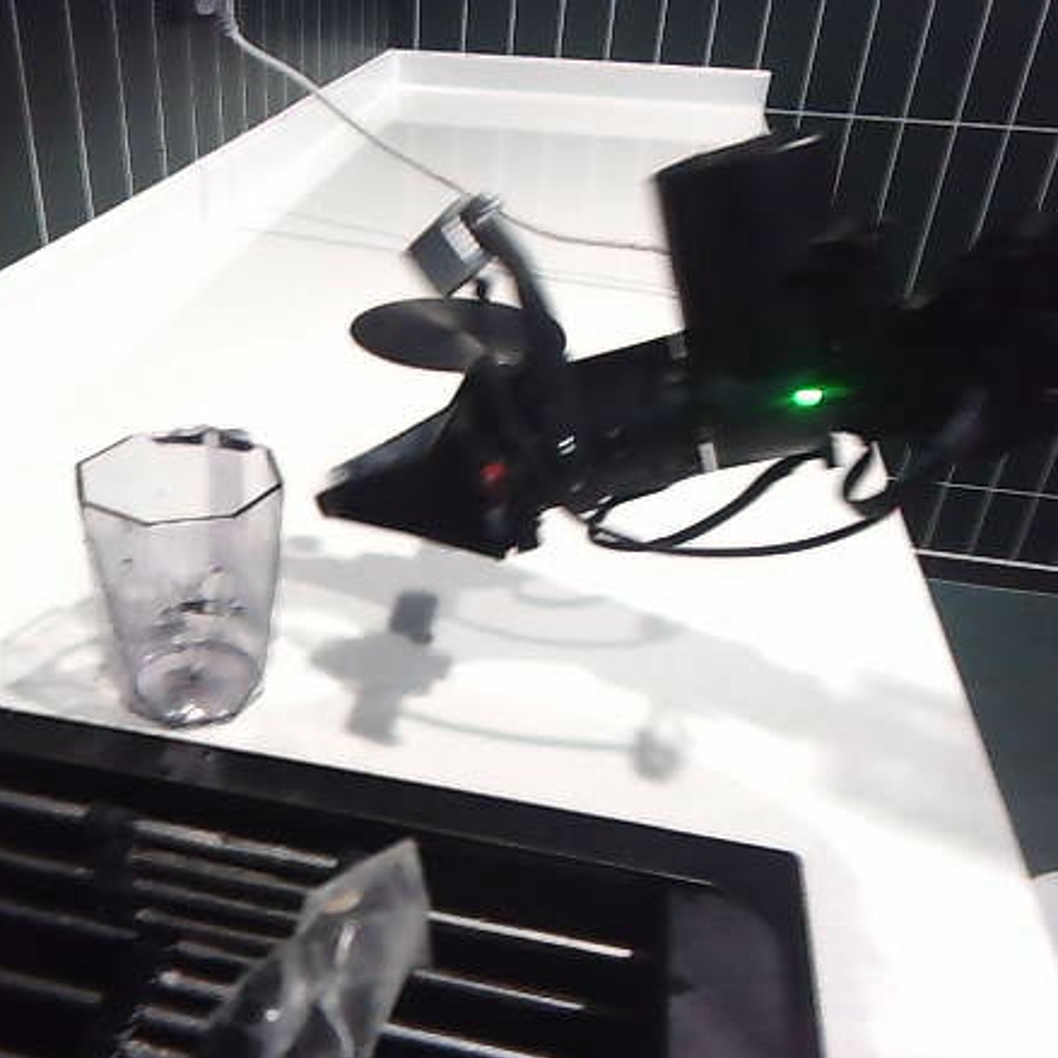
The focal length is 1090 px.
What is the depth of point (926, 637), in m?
0.53
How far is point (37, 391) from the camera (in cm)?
74.7
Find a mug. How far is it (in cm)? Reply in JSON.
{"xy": [184, 577], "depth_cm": 41.3}
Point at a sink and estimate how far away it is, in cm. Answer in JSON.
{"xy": [726, 967], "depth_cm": 35.5}
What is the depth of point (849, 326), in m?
0.39
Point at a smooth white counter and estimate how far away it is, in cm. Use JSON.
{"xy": [750, 700], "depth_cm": 48.5}
